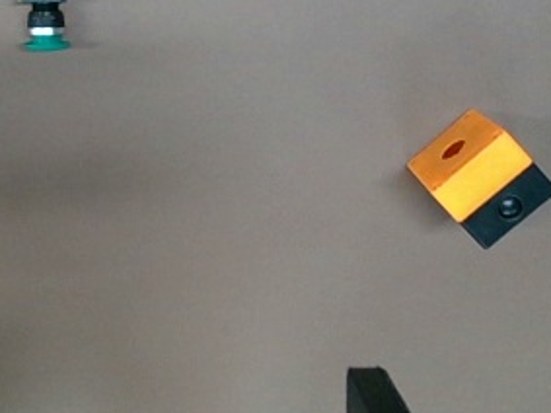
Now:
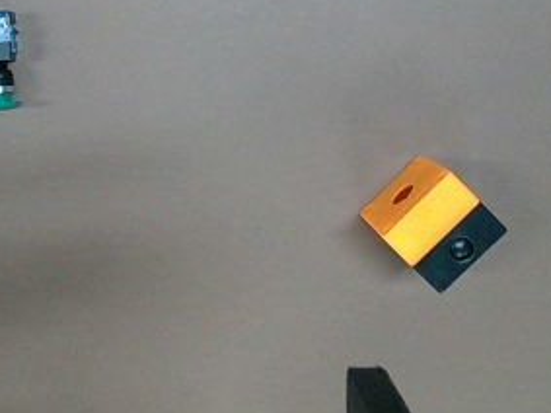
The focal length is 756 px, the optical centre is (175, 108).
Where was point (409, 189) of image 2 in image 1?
[460, 145]
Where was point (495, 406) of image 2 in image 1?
[527, 354]
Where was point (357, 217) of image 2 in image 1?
[404, 168]
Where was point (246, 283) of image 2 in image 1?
[289, 228]
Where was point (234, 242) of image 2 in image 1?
[279, 188]
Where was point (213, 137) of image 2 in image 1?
[263, 84]
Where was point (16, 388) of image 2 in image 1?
[60, 319]
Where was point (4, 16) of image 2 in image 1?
out of view
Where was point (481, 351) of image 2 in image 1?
[518, 302]
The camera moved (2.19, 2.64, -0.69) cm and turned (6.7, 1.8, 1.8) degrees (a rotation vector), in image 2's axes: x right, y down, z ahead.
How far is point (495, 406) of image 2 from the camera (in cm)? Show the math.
Match in image 1: (527, 354)
Lens distortion: small
With the camera's turn undone = (527, 354) rotated by (-6.7, -1.8, -1.8) degrees = (523, 440)
Shift in y = 440 - 406 = 34 px
Pixels from centre = 440 - 108 = 332 px
Depth = (focal length × move down - pixels from centre × move ahead) / shift = (756 × 2.64 - 332 × (-0.69)) / 34 = (1995.84 - (-229.08)) / 34 = 2224.92 / 34 = 65.4 cm
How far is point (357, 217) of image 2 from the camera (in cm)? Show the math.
Match in image 1: (404, 168)
Lens distortion: small
With the camera's turn undone = (404, 168) rotated by (-6.7, -1.8, -1.8) degrees = (385, 250)
Shift in y = 250 - 217 = 33 px
Pixels from centre = 250 - 108 = 142 px
Depth = (focal length × move down - pixels from centre × move ahead) / shift = (756 × 2.64 - 142 × (-0.69)) / 33 = (1995.84 - (-97.98)) / 33 = 2093.82 / 33 = 63.4 cm
